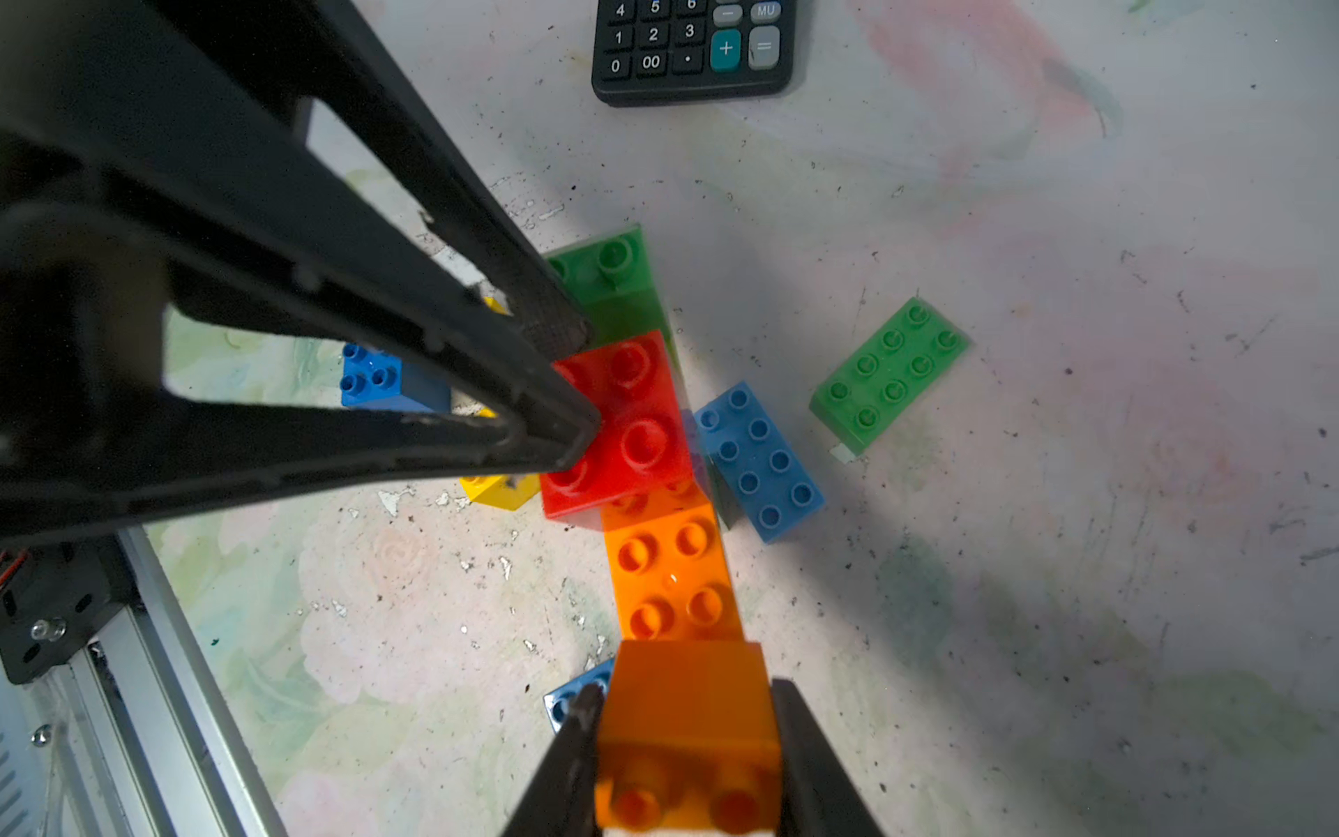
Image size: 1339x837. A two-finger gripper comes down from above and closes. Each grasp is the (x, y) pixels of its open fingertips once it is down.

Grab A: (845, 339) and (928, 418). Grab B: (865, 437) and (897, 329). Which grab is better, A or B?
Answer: A

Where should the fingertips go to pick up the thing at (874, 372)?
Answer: [[838, 342], [927, 423]]

